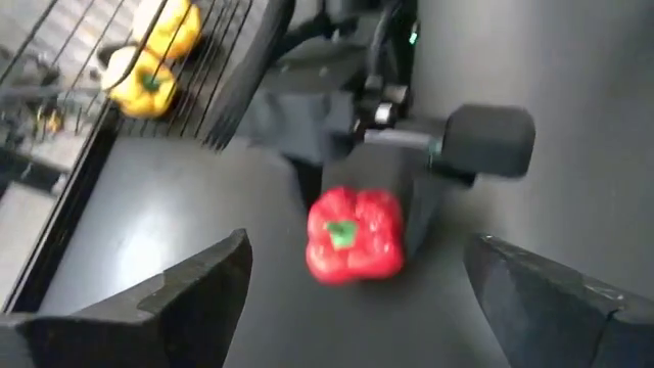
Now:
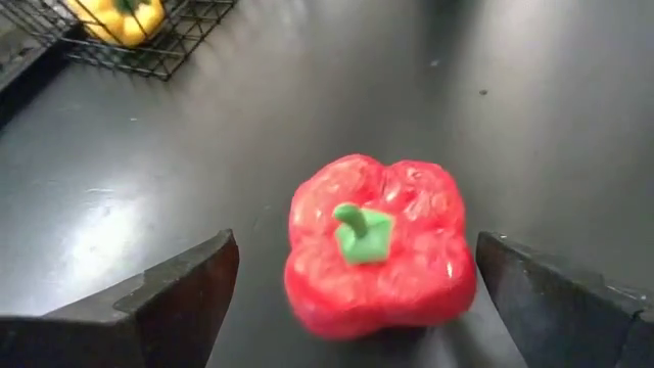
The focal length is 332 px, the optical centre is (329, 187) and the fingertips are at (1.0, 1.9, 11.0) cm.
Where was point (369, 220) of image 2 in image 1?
[346, 224]
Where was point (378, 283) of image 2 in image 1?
[350, 259]
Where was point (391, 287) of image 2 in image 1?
[357, 260]
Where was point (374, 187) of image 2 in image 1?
[349, 208]
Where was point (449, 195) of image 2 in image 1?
[389, 211]
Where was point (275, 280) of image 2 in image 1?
[299, 254]
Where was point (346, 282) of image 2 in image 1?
[335, 259]
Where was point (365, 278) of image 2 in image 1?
[343, 256]
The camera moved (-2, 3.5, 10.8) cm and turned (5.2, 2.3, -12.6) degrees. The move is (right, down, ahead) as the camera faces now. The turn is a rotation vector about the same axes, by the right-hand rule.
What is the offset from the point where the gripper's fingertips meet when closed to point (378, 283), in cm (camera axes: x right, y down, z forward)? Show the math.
Same point in image 1: (350, 259)
Lens distortion: small
Corrected for the turn = (350, 259) rotated by (-5.2, -2.3, 12.6) degrees = (317, 292)
Parallax in x = 317 − 378 = -61 px
Pixels from centre = 317 − 329 = -12 px
Depth = (focal length × move right − pixels from centre × move ahead) ÷ parallax = (332 × (-2) − (-12) × 10.8) ÷ (-61) = (-664 − (-129.6)) ÷ (-61) = -534.4 ÷ (-61) = 8.8 cm
Right of the camera = (x − centre x) × depth ÷ focal length = (378 − 329) × 8.8 ÷ 332 = 1.3 cm
Down from the camera = (y − centre y) × depth ÷ focal length = (283 − 187) × 8.8 ÷ 332 = 2.5 cm
Offset = (right, down, depth) − fingertips = (1.3, 2.5, 8.8) − (1.0, 1.9, 11.0) = (0.3, 0.6, -2.2) cm
Between the fingers? yes
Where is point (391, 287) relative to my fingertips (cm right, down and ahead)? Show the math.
Same point in image 1: (357, 260)
Lens distortion: small
Corrected for the turn = (357, 260) rotated by (-5.2, -2.3, 12.6) degrees = (324, 295)
Parallax in x = 324 − 391 = -67 px
Pixels from centre = 324 − 329 = -5 px
Depth = (focal length × move right − pixels from centre × move ahead) ÷ parallax = (332 × (-2) − (-5) × 10.8) ÷ (-67) = (-664 − (-54)) ÷ (-67) = -610 ÷ (-67) = 9.1 cm
Right of the camera = (x − centre x) × depth ÷ focal length = (391 − 329) × 9.1 ÷ 332 = 1.7 cm
Down from the camera = (y − centre y) × depth ÷ focal length = (287 − 187) × 9.1 ÷ 332 = 2.7 cm
Offset = (right, down, depth) − fingertips = (1.7, 2.7, 9.1) − (1.0, 1.9, 11.0) = (0.7, 0.8, -1.9) cm
Between the fingers? yes
